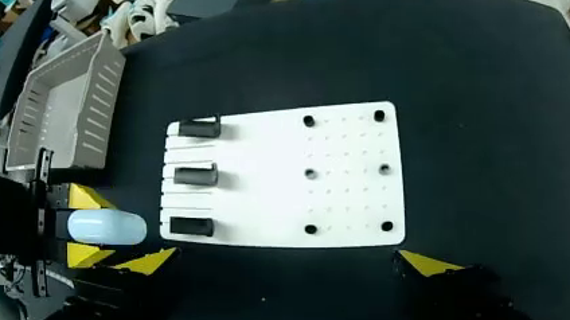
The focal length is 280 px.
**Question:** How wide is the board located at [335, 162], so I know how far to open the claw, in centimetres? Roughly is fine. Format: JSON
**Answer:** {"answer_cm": 16}

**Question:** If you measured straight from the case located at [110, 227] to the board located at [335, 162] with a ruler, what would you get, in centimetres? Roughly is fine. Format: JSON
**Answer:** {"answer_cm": 23}

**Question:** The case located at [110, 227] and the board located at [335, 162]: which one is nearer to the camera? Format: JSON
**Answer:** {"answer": "case"}

